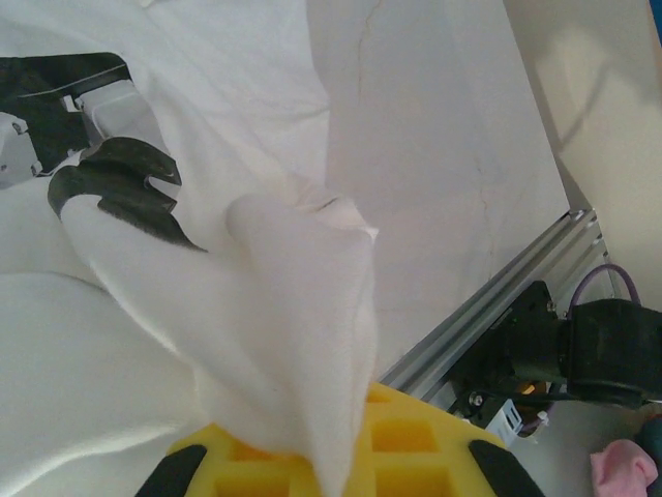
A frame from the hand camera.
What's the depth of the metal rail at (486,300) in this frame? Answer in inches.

Around 16.7 inches.

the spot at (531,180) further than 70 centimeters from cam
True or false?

False.

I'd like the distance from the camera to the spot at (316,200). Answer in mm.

Roughly 312 millimeters from the viewpoint.

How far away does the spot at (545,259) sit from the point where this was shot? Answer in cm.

Depth: 50.9 centimeters.

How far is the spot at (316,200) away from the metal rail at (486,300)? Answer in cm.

They're about 22.7 centimeters apart.

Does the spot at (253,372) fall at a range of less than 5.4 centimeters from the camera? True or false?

False.

